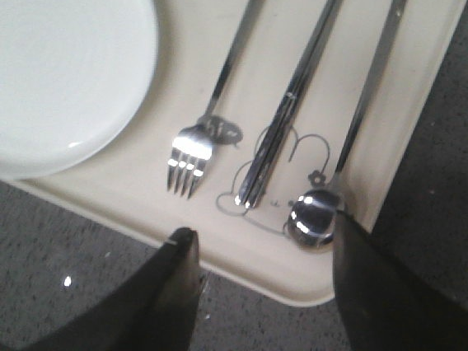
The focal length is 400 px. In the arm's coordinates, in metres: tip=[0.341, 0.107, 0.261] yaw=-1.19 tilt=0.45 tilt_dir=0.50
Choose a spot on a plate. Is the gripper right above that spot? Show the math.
Plate: at (79, 23)
Spot straight below the gripper: (283, 212)
Offset right in the picture ~ -0.132 m
Offset up in the picture ~ 0.127 m
Picture right, in the arm's axes = (cos(yaw), sin(yaw)) = (cos(-1.19), sin(-1.19)) = (0.372, -0.928)
Picture up, in the arm's axes = (-sin(yaw), cos(yaw)) = (0.928, 0.372)
Move = offset right * picture right + offset up * picture up = -0.132 * (0.372, -0.928) + 0.127 * (0.928, 0.372) = (0.069, 0.170) m
Target = tip + move = (0.341, 0.107) + (0.069, 0.170) = (0.410, 0.277) m
Length of the move = sqrt(0.069**2 + 0.170**2) = 0.183 m
Lined up (within 0.02 m)? 0.183 >= 0.02, so no
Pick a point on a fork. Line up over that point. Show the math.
Fork: at (193, 144)
Spot straight below the gripper: (283, 212)
Offset right in the picture ~ -0.058 m
Offset up in the picture ~ 0.045 m
Picture right, in the arm's axes = (cos(yaw), sin(yaw)) = (cos(-1.19), sin(-1.19)) = (0.372, -0.928)
Picture up, in the arm's axes = (-sin(yaw), cos(yaw)) = (0.928, 0.372)
Move = offset right * picture right + offset up * picture up = -0.058 * (0.372, -0.928) + 0.045 * (0.928, 0.372) = (0.020, 0.071) m
Target = tip + move = (0.341, 0.107) + (0.020, 0.071) = (0.361, 0.178) m
Length of the move = sqrt(0.020**2 + 0.071**2) = 0.074 m
Lined up to begin with (within 0.02 m)? 0.074 >= 0.02, so no
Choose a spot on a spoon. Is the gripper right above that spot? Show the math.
Spoon: at (310, 225)
Spot straight below the gripper: (283, 212)
Offset right in the picture ~ 0.017 m
Offset up in the picture ~ -0.008 m
Picture right, in the arm's axes = (cos(yaw), sin(yaw)) = (cos(-1.19), sin(-1.19)) = (0.372, -0.928)
Picture up, in the arm's axes = (-sin(yaw), cos(yaw)) = (0.928, 0.372)
Move = offset right * picture right + offset up * picture up = 0.017 * (0.372, -0.928) + (-0.008) * (0.928, 0.372) = (-0.001, -0.019) m
Target = tip + move = (0.341, 0.107) + (-0.001, -0.019) = (0.340, 0.088) m
Length of the move = sqrt((-0.001)**2 + (-0.019)**2) = 0.019 m
Lined up (within 0.02 m)? 0.019 < 0.02, so yes
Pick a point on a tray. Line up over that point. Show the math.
Tray: at (116, 188)
Spot straight below the gripper: (283, 212)
Offset right in the picture ~ -0.110 m
Offset up in the picture ~ 0.017 m
Picture right, in the arm's axes = (cos(yaw), sin(yaw)) = (cos(-1.19), sin(-1.19)) = (0.372, -0.928)
Picture up, in the arm's axes = (-sin(yaw), cos(yaw)) = (0.928, 0.372)
Move = offset right * picture right + offset up * picture up = -0.110 * (0.372, -0.928) + 0.017 * (0.928, 0.372) = (-0.025, 0.108) m
Target = tip + move = (0.341, 0.107) + (-0.025, 0.108) = (0.316, 0.215) m
Length of the move = sqrt((-0.025)**2 + 0.108**2) = 0.111 m
Lined up to begin with (within 0.02 m)? 0.111 >= 0.02, so no
